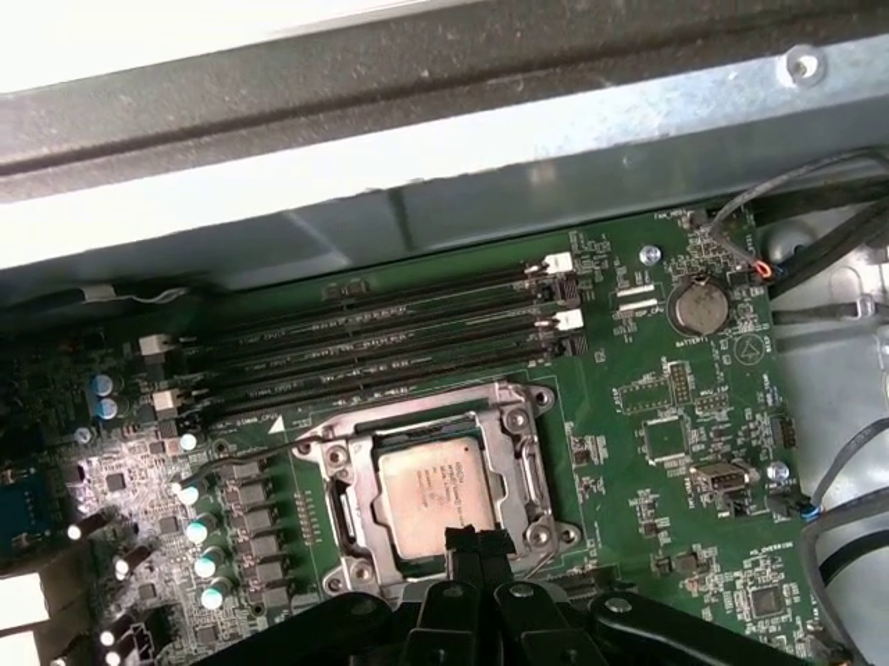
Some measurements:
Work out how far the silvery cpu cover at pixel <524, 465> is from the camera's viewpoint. roughly 20.8 cm
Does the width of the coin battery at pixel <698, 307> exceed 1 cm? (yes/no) yes
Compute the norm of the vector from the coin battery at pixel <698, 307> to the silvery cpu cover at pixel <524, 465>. roughly 8.9 cm
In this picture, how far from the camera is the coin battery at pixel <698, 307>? roughly 20.8 cm
